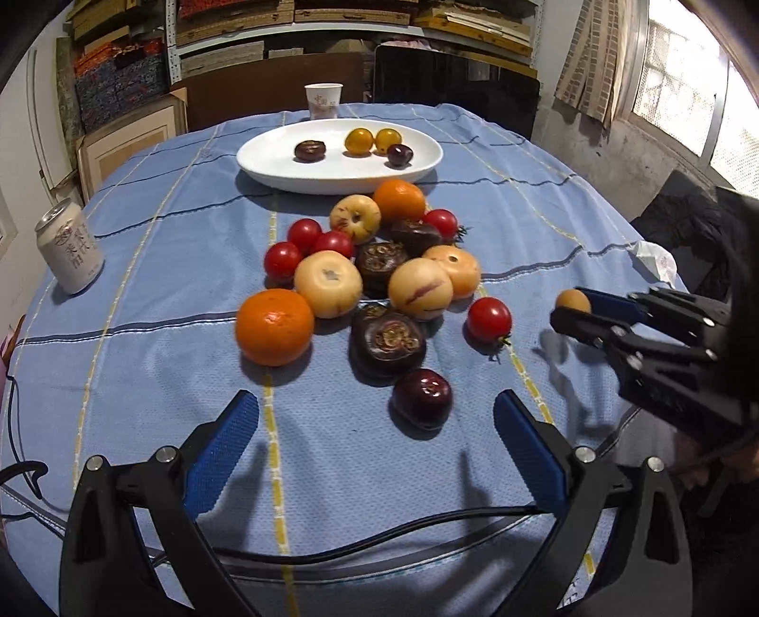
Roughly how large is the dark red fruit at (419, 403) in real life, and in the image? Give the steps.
Actual size ≈ 2.7 cm
Endpoints: (408, 421), (438, 374)
Size in the image = sqrt((438 - 408)^2 + (421 - 374)^2) = 56 px
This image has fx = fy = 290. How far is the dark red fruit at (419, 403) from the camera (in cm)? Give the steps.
Distance = focal length * actual size / size in the image = 290 * 2.7 / 56 = 14.0 cm
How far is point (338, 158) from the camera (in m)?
0.345
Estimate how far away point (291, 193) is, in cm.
28.9
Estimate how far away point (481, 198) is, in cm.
31.4
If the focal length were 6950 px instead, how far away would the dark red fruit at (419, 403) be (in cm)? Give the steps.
Distance = focal length * actual size / size in the image = 6950 * 2.7 / 56 = 335.1 cm
